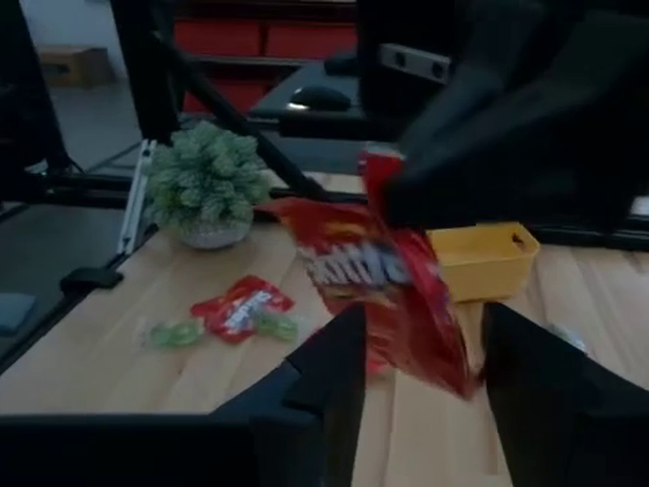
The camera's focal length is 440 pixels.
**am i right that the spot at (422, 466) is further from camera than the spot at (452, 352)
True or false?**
true

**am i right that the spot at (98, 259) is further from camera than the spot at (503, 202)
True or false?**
true

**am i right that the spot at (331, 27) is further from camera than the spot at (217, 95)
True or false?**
true

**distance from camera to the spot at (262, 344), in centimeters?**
41.9 cm

